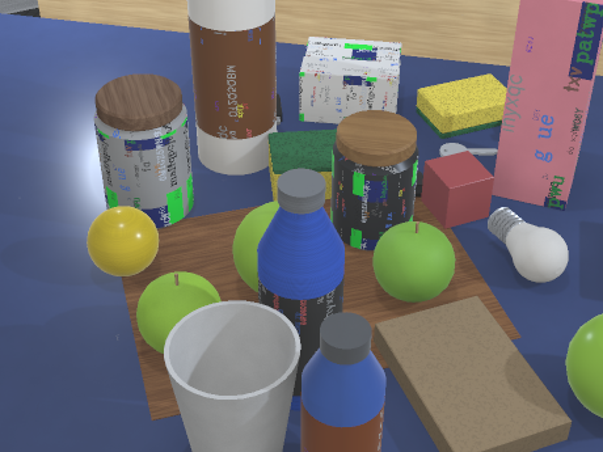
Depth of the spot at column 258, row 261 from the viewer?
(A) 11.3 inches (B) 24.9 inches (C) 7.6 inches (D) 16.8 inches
B
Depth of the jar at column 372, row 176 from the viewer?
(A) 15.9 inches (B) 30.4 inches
B
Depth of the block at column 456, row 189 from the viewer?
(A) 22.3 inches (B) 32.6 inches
B
